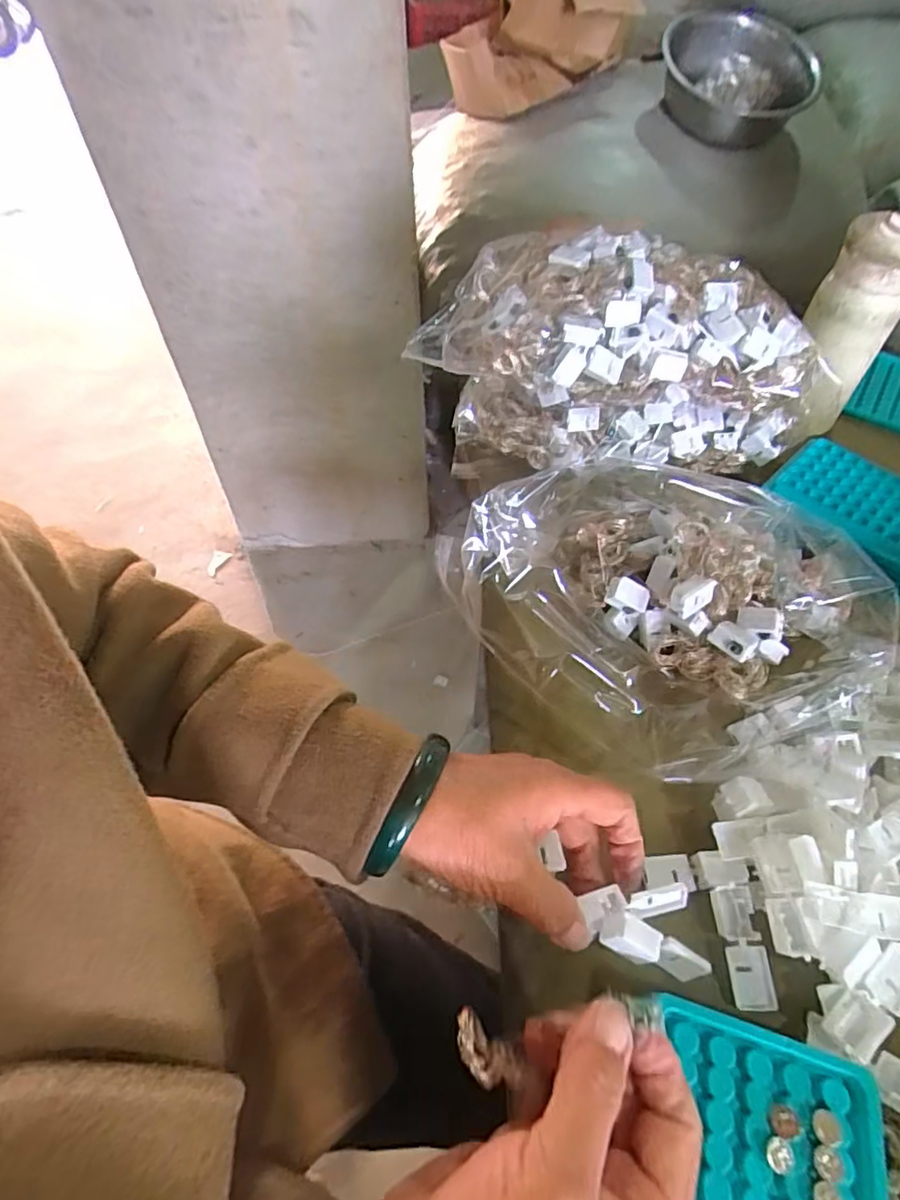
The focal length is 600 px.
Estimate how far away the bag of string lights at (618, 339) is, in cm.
47.1
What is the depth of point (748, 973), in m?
0.294
